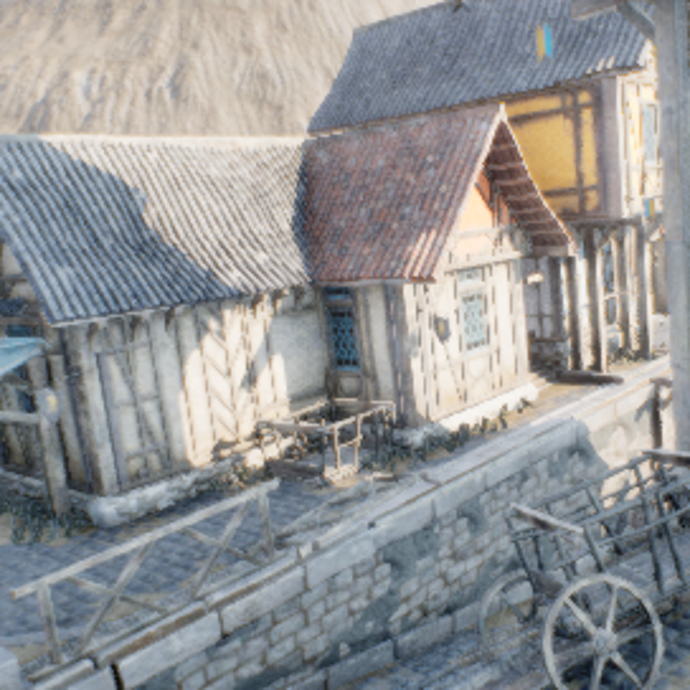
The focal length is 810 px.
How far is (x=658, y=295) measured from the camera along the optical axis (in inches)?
1126

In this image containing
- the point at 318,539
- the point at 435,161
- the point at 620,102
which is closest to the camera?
the point at 318,539

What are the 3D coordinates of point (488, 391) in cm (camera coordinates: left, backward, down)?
(-320, -1733, 102)

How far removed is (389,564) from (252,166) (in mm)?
9403

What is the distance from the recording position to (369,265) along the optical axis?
15446mm

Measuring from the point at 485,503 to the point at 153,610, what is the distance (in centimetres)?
642

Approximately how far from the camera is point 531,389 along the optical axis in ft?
60.0

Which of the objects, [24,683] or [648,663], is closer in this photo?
[648,663]

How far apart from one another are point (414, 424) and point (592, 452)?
13.4 feet

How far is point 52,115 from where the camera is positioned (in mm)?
82165

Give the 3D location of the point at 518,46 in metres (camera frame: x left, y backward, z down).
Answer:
(-4.27, -19.22, -7.14)

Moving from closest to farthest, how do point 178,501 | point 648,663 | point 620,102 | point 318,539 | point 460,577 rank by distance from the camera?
point 648,663 < point 318,539 < point 460,577 < point 178,501 < point 620,102

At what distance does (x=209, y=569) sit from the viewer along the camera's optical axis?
33.4 feet

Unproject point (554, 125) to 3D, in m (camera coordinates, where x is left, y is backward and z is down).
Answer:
(-4.88, -18.22, -5.02)

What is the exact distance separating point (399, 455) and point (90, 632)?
7.12m

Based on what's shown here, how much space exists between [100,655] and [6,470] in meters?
8.32

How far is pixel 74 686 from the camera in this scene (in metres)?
8.82

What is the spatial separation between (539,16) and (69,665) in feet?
55.9

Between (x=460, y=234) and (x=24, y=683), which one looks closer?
(x=24, y=683)

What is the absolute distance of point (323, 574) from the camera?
11224 mm

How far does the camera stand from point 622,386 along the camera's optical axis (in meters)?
18.0

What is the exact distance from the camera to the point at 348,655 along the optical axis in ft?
38.6

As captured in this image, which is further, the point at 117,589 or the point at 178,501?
the point at 178,501
